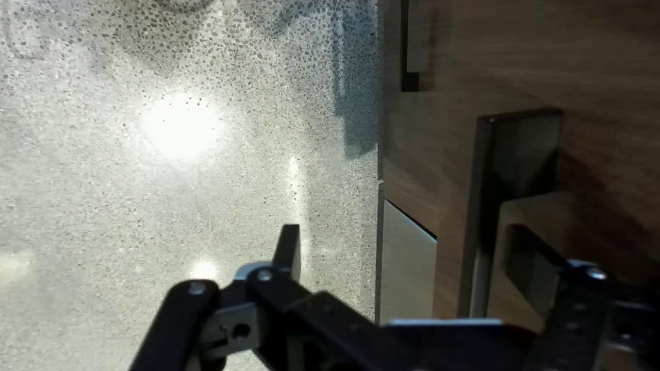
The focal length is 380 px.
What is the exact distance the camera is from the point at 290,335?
9.6cm

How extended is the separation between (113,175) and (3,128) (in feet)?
0.64

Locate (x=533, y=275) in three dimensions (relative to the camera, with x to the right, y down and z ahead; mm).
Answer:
(72, 31, 136)

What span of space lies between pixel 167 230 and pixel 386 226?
508 millimetres

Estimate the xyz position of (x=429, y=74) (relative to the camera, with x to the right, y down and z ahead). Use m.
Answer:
(0.165, -0.193, 0.641)

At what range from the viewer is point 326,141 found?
2.931 ft

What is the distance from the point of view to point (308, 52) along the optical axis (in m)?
0.82

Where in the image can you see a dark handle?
(482, 206)

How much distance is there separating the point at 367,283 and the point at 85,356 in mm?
709

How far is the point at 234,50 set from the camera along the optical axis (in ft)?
2.53

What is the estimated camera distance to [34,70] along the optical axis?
2.242 ft

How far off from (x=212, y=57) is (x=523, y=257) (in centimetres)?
75.5

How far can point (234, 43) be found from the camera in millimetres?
769

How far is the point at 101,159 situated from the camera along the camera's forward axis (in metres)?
0.76

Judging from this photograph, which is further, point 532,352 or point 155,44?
point 155,44

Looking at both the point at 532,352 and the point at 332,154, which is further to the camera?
the point at 332,154

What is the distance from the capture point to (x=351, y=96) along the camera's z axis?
2.880ft
